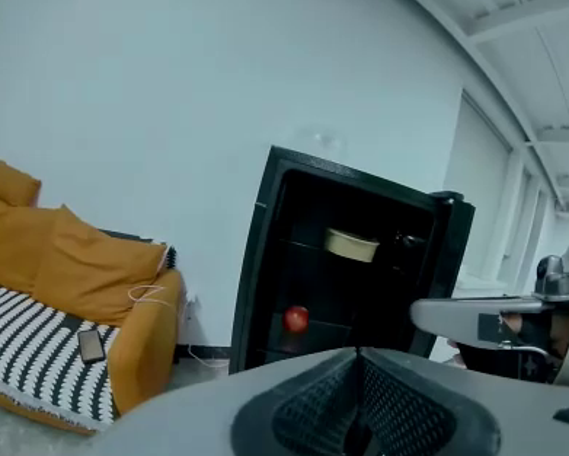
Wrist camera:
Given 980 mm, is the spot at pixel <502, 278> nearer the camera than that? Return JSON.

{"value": false}

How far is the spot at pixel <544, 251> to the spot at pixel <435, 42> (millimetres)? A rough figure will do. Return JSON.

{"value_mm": 4369}

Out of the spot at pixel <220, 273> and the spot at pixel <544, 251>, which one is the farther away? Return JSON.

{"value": "spot at pixel <544, 251>"}

